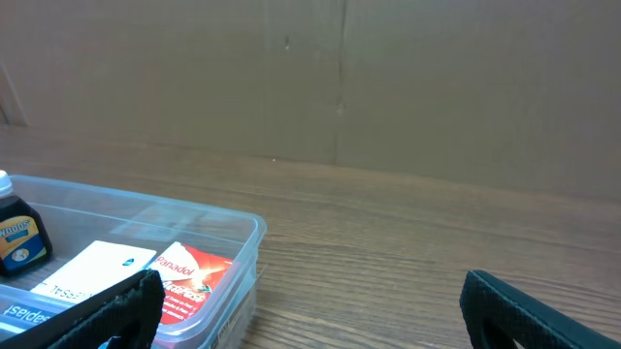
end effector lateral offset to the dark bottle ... left by 308 millimetres
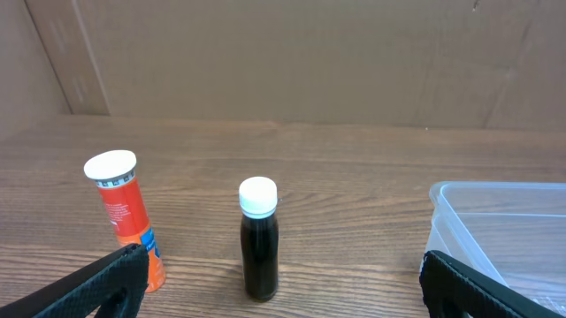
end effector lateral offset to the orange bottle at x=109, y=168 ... left by 124 millimetres
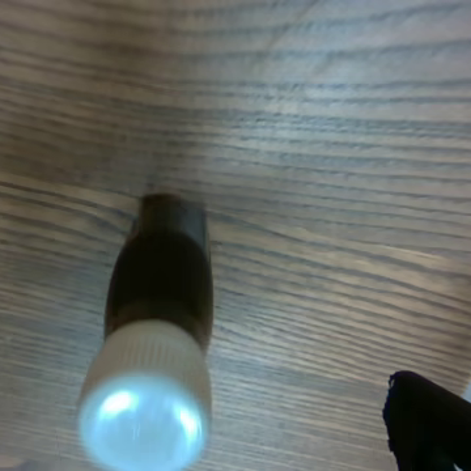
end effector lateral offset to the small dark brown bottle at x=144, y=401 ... left by 7 millimetres
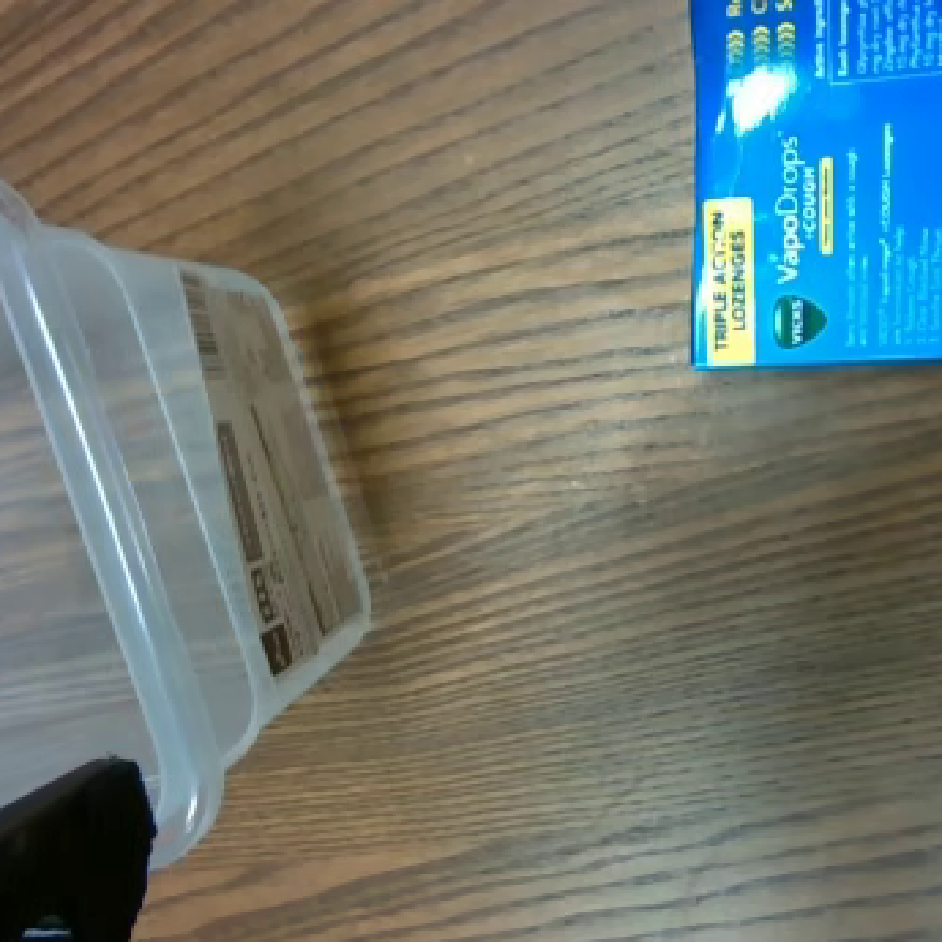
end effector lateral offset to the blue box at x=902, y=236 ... right by 69 millimetres
